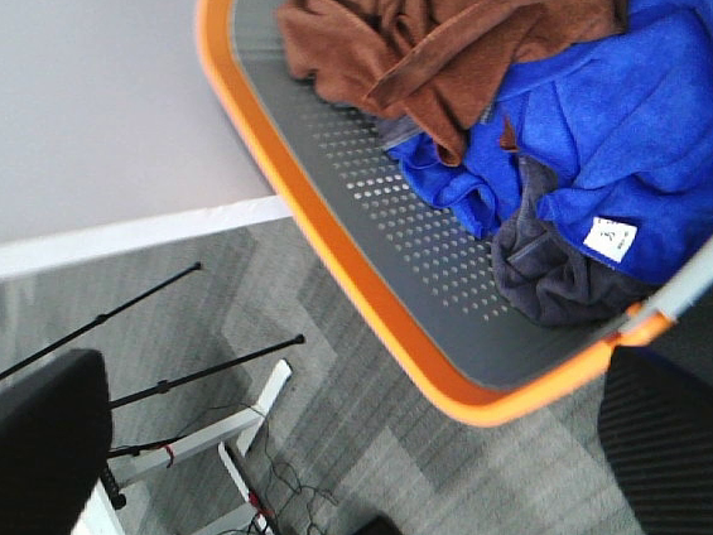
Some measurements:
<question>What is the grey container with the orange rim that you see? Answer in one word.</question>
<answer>Basket</answer>
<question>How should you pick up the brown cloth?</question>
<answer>Pinch a raised fold and lift.</answer>
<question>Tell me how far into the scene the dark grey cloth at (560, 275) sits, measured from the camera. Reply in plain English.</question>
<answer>The dark grey cloth at (560, 275) sits about 0.417 meters away.</answer>
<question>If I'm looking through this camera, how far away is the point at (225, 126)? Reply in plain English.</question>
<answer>0.531 meters from the camera.</answer>
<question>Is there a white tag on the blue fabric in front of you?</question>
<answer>Yes, there is.</answer>
